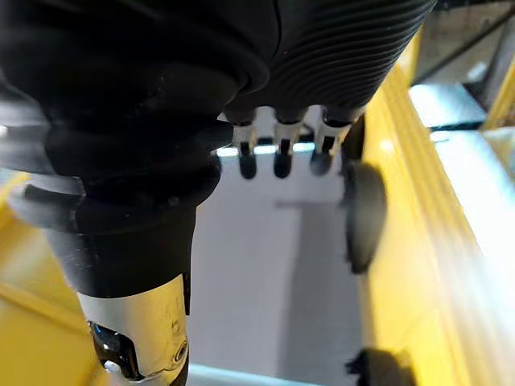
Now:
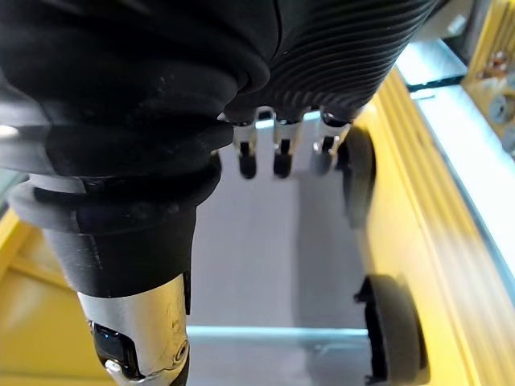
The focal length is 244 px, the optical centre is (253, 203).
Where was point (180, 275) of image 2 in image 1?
on the gripper
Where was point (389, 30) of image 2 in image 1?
on the gripper
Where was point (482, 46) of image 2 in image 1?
[504, 93]
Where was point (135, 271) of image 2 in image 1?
on the gripper
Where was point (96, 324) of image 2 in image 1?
on the gripper
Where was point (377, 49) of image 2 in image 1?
on the gripper
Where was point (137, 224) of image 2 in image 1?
on the gripper
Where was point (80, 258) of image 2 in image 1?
on the gripper
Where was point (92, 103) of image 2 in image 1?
on the gripper
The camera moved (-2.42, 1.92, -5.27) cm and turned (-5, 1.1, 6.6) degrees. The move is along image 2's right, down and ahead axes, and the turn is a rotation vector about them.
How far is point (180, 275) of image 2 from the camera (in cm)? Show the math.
Same point in image 1: it moves with the camera, so can't triangulate
Depth by eye ≈ 8.4 cm
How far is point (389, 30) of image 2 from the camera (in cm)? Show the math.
Same point in image 1: it moves with the camera, so can't triangulate
Depth by eye ≈ 7.1 cm
